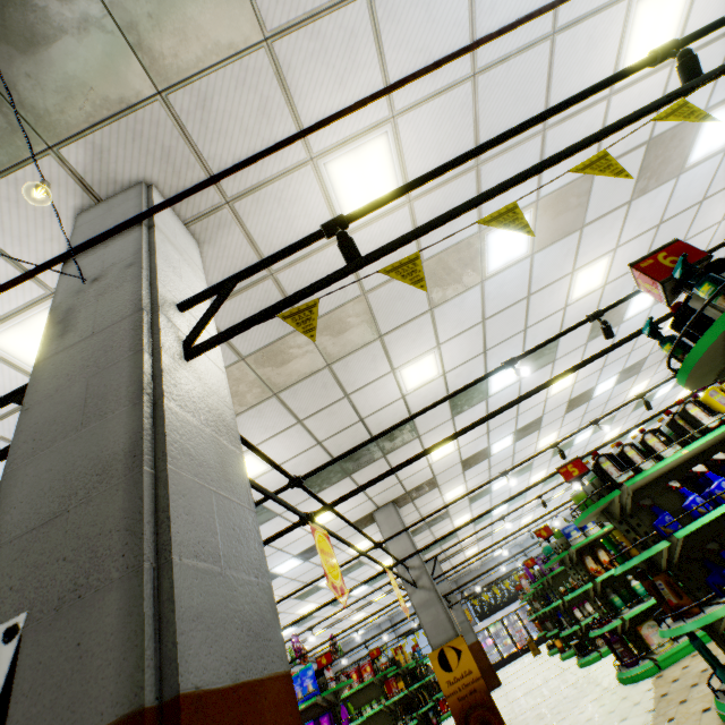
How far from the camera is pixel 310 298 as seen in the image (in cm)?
447

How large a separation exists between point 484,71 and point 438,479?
9.42 meters

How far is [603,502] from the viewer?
4.07 m

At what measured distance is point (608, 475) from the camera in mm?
4281

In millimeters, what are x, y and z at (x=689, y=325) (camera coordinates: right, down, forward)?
(1617, -182, 1794)

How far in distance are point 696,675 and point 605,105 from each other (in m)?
7.31

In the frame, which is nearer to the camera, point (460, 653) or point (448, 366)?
point (448, 366)

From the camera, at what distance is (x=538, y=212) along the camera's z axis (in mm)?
5012

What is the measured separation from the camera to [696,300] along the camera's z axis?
2.01 metres

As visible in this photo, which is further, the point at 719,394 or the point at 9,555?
the point at 719,394

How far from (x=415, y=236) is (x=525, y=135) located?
337 centimetres

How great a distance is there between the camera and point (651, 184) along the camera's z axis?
18.2 ft

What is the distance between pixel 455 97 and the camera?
3.56 meters

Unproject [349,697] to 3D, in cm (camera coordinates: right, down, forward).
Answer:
(-36, 934, 1011)

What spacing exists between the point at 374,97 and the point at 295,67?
3.02ft

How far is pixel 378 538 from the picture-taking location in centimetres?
1200

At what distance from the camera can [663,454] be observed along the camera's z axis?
4395mm

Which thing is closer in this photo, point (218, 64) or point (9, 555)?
point (9, 555)

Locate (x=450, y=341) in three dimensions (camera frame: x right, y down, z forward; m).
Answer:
(1.51, -0.36, 6.21)

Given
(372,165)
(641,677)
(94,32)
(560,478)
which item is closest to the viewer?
(94,32)

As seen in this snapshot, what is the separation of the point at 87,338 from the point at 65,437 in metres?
0.60

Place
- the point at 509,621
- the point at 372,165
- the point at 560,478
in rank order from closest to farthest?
the point at 372,165 < the point at 560,478 < the point at 509,621

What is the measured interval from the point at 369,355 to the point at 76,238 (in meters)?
3.79
